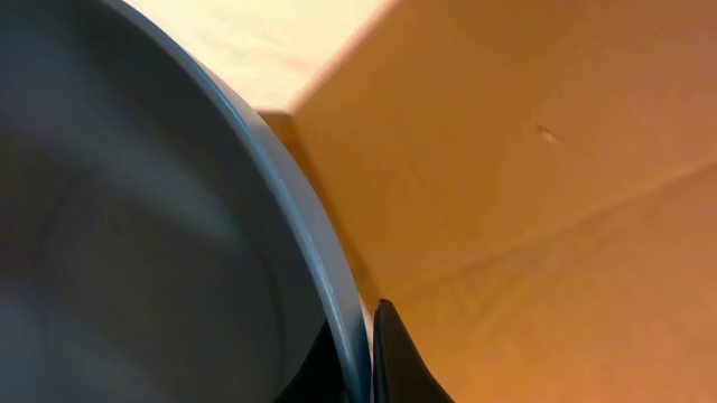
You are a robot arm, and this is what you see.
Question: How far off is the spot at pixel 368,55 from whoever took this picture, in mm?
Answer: The camera is separated from the spot at pixel 368,55 by 595mm.

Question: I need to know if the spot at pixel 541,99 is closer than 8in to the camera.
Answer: No

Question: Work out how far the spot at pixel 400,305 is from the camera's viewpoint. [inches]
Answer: In this image, the depth of the spot at pixel 400,305 is roughly 25.0in.

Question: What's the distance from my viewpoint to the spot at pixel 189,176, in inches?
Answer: From the lens, the spot at pixel 189,176 is about 4.7in away.

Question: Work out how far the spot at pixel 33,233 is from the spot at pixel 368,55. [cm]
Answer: Taking depth into account, the spot at pixel 33,233 and the spot at pixel 368,55 are 53.9cm apart.

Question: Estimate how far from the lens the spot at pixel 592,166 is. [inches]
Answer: The spot at pixel 592,166 appears at a camera distance of 17.0in.

